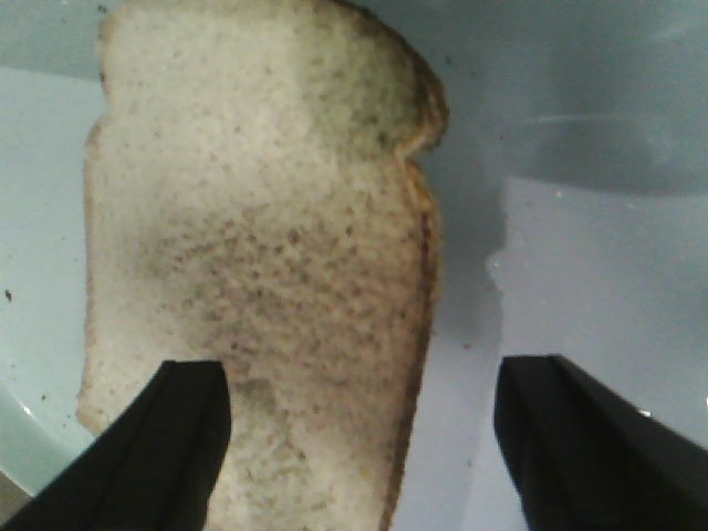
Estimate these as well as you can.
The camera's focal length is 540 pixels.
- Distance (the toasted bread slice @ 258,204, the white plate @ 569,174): 0.08 m
